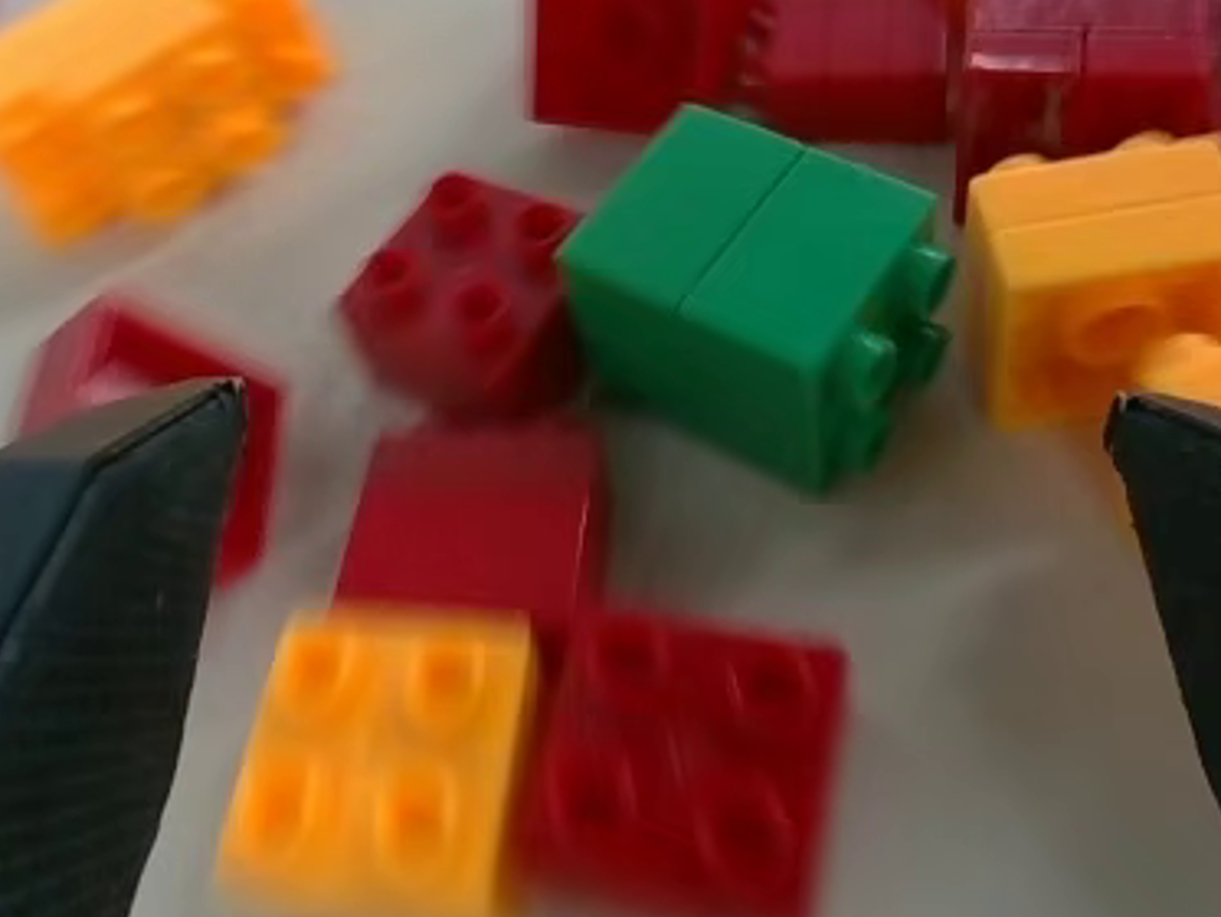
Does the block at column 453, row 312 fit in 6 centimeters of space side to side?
yes
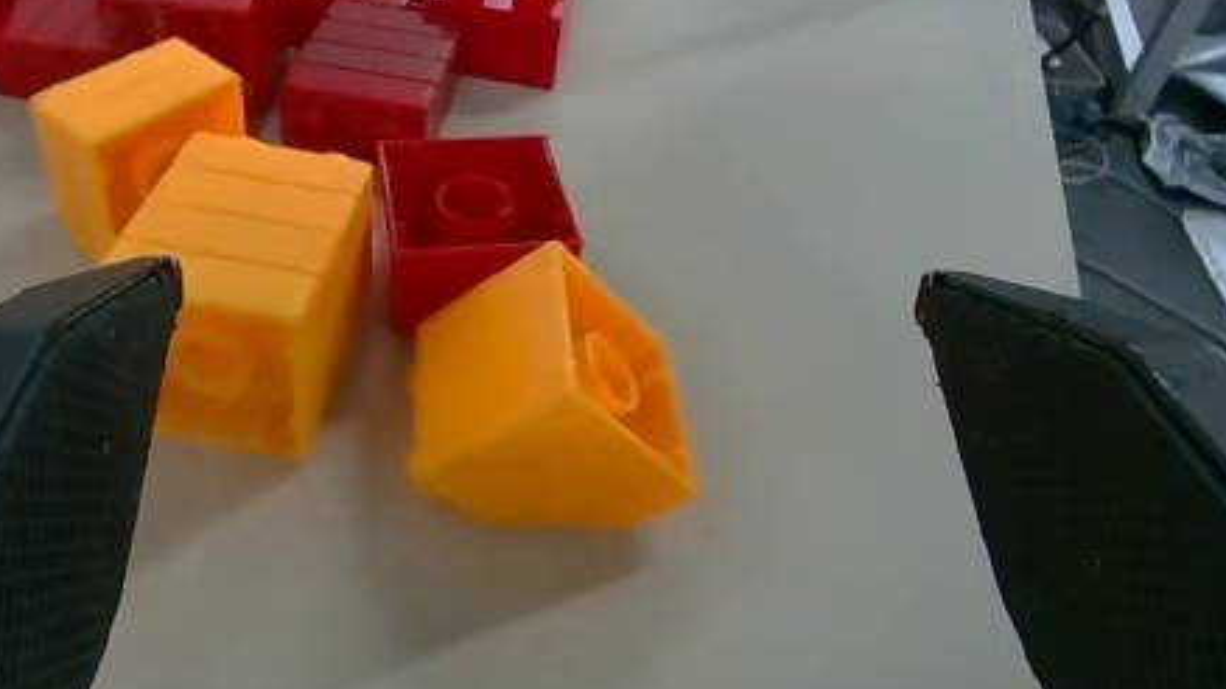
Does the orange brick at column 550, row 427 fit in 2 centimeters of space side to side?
no
